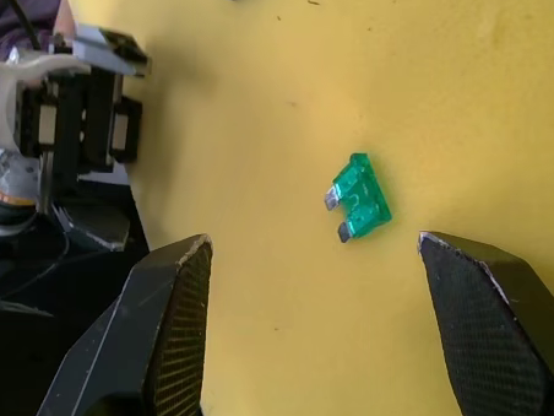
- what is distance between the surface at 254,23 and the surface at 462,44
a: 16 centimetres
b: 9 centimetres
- b
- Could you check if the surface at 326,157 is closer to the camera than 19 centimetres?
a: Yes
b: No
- a
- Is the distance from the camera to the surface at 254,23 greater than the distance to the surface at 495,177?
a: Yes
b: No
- a
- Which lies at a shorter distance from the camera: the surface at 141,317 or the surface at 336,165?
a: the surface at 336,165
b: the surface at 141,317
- b
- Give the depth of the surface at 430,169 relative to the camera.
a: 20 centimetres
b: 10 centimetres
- b
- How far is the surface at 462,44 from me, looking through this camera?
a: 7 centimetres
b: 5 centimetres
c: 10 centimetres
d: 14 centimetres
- c
